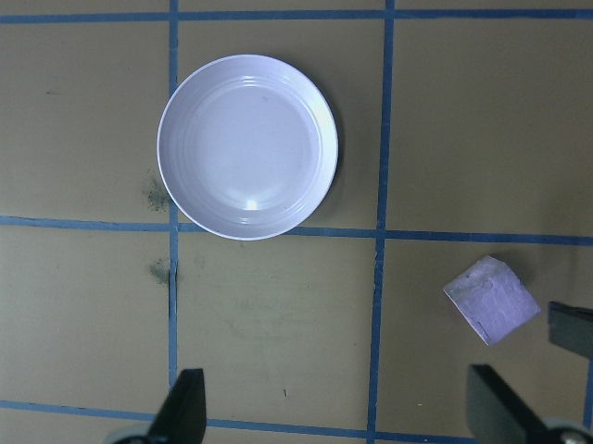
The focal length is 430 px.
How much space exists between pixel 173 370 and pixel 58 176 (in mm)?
274

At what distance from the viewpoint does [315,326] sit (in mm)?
501

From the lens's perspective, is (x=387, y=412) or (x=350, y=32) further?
(x=387, y=412)

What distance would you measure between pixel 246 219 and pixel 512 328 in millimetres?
299

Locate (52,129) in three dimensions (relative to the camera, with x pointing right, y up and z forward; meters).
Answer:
(-0.299, 0.108, 0.512)

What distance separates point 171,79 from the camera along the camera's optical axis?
493 millimetres

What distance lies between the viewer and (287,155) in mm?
485

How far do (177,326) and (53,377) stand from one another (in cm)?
18.1

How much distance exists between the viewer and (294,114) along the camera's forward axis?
0.48m

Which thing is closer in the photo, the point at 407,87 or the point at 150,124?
the point at 407,87

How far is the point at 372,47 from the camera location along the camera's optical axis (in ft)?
1.54

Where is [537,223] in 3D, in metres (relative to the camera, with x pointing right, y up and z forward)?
(0.258, -0.004, 0.467)

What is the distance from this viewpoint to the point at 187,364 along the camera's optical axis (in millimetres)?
521

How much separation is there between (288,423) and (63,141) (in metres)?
0.43

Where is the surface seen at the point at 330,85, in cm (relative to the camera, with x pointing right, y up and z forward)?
(3.2, 14.9, 47.7)

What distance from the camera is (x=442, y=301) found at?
1.590 feet

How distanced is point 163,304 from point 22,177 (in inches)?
9.17

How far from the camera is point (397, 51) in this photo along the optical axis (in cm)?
46.7

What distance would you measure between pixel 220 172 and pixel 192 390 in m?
0.39

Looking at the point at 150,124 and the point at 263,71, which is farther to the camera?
the point at 150,124

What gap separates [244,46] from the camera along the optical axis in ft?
1.58
